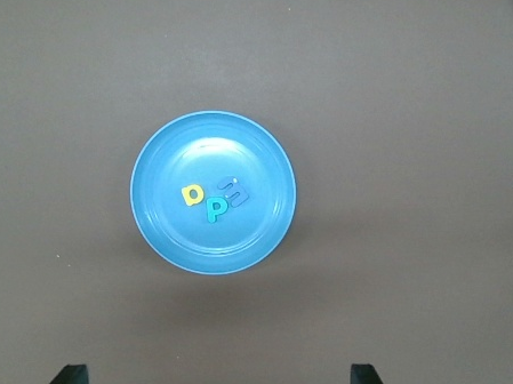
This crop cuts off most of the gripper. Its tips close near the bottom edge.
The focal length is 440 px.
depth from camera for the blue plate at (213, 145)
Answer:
Around 54.0 centimetres.
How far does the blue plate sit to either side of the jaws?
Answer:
For the blue plate: 3.4 centimetres to the left.
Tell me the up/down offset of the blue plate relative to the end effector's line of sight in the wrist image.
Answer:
Jog 10.4 centimetres up.
